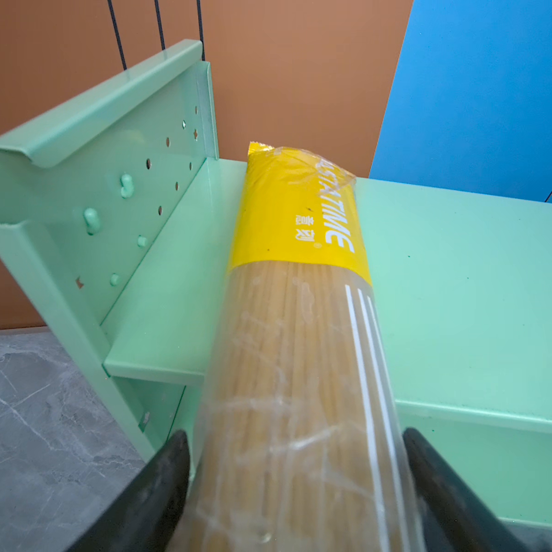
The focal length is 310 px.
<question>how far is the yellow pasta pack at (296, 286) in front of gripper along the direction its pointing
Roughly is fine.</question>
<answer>5 centimeters</answer>
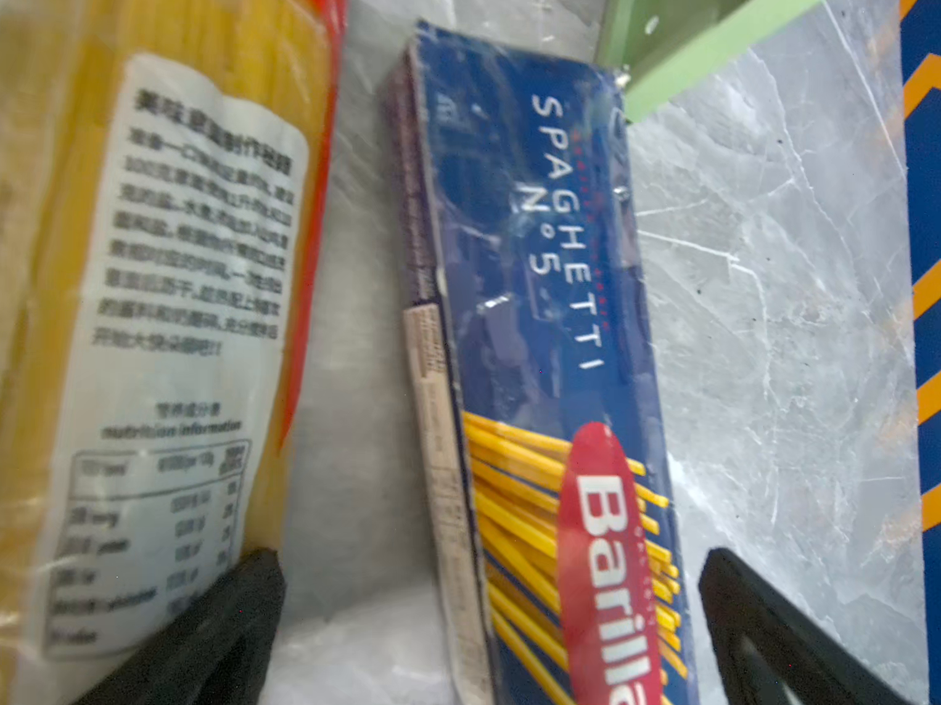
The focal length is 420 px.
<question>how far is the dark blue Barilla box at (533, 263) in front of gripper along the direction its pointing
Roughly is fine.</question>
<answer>4 centimeters</answer>
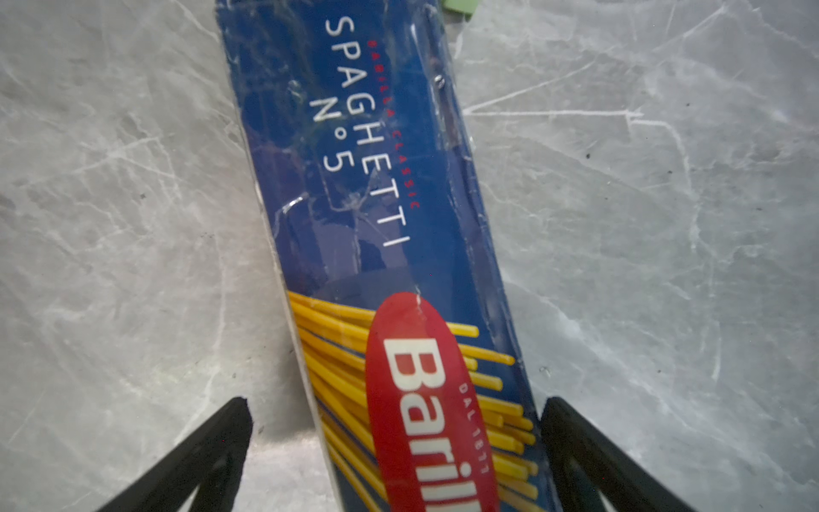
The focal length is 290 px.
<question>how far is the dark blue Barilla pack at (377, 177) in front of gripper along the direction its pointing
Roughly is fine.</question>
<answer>2 centimeters</answer>
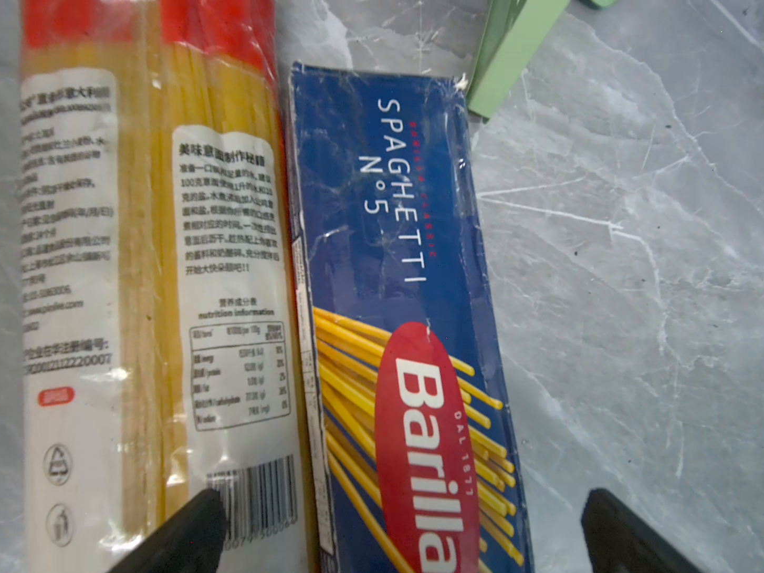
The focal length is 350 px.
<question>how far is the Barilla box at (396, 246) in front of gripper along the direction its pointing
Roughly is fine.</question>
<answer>6 centimeters</answer>
